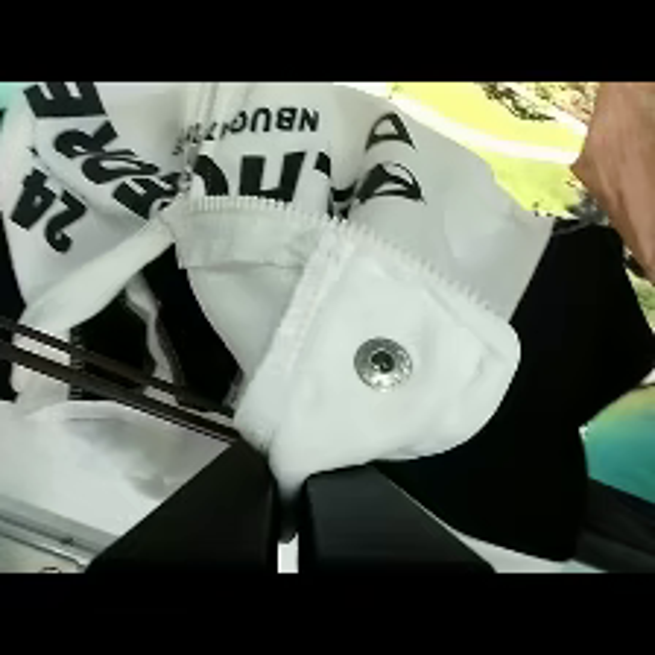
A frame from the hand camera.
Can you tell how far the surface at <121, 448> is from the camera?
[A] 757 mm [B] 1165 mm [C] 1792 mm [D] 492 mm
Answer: D
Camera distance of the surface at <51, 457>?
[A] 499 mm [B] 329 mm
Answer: A
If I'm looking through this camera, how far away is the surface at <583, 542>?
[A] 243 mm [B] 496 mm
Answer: B
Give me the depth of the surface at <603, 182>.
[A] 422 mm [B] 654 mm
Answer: A
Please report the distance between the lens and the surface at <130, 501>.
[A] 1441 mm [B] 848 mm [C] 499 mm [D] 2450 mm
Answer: C
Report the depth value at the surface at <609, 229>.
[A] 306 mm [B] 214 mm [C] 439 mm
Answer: C
